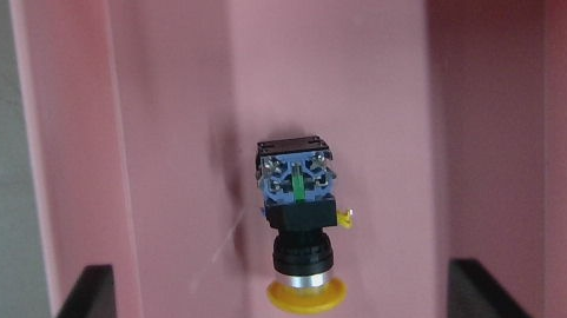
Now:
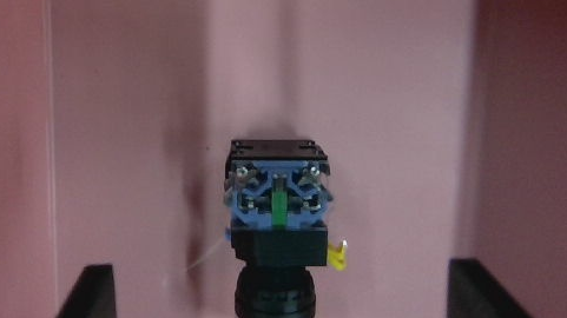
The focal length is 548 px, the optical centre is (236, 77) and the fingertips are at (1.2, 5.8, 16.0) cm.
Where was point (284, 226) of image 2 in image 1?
[304, 200]
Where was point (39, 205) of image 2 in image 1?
[120, 207]
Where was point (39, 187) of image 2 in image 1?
[119, 193]
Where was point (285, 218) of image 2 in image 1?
[304, 194]
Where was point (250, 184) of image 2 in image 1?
[275, 172]
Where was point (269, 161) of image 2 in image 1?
[287, 154]
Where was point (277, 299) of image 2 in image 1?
[304, 254]
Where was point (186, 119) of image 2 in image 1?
[222, 132]
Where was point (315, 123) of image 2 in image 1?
[318, 123]
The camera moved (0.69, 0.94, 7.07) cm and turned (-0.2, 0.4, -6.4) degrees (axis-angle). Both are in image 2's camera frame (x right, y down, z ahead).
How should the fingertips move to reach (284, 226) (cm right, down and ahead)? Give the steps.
Same point in image 1: (304, 200)
Lens distortion: small
With the camera's turn undone = (304, 200) rotated by (0.2, -0.4, 6.4) degrees = (286, 204)
Disparity in y = 204 − 226 = -22 px
Pixels from centre = 204 − 77 = 127 px
Depth = (focal length × move down − pixels from centre × move ahead) / disparity = (548 × 0.94 − 127 × 7.07) / (-22) = (515.12 − 897.89) / (-22) = -382.77 / (-22) = 17.4 cm
Right of the camera = (x − centre x) × depth / focal length = (284 − 236) × 17.4 / 548 = 1.5 cm
Down from the camera = (y − centre y) × depth / focal length = (226 − 77) × 17.4 / 548 = 4.7 cm
Offset = (right, down, depth) − fingertips = (1.5, 4.7, 17.4) − (1.2, 5.8, 16.0) = (0.3, -1.1, 1.4) cm
Would closing now pinch that exact spot? maybe
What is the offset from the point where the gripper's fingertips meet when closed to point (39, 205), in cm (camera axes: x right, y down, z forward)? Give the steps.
Same point in image 1: (120, 207)
Lens distortion: small
With the camera's turn undone = (120, 207) rotated by (0.2, -0.4, 6.4) degrees = (102, 191)
Disparity in x = 102 − 39 = 63 px
Pixels from centre = 102 − 236 = -134 px
Depth = (focal length × move right − pixels from centre × move ahead) / disparity = (548 × 0.69 − (-134) × 7.07) / 63 = (378.12 − (-947.38)) / 63 = 1325.5 / 63 = 21.0 cm
Right of the camera = (x − centre x) × depth / focal length = (39 − 236) × 21.0 / 548 = -7.5 cm
Down from the camera = (y − centre y) × depth / focal length = (205 − 77) × 21.0 / 548 = 4.9 cm
Offset = (right, down, depth) − fingertips = (-7.5, 4.9, 21.0) − (1.2, 5.8, 16.0) = (-8.7, -0.9, 5.0) cm
Would closing now pinch that exact spot? no
